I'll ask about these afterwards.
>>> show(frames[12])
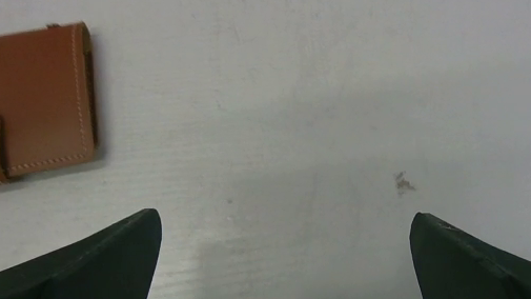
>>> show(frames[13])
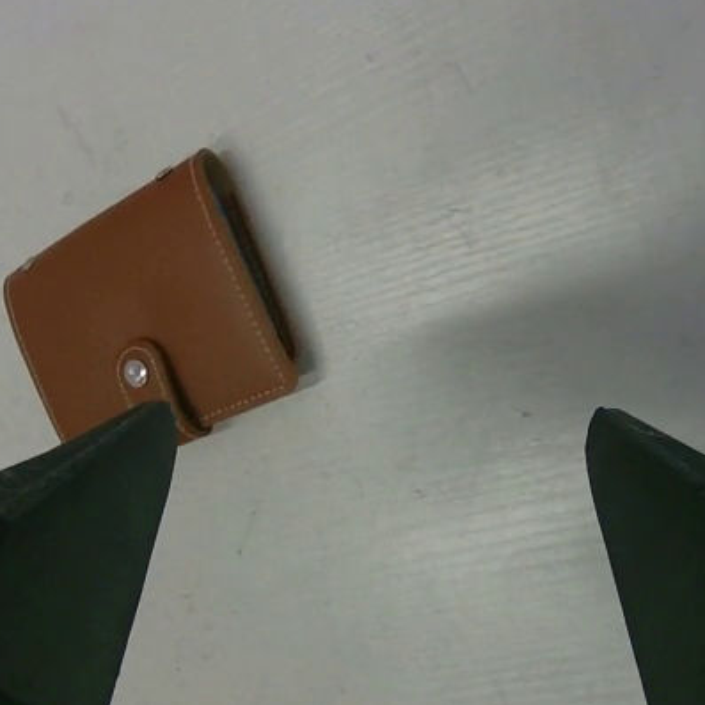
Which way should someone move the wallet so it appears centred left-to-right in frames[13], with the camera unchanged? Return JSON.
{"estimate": "right"}

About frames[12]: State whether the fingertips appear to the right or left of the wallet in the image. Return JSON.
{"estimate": "right"}

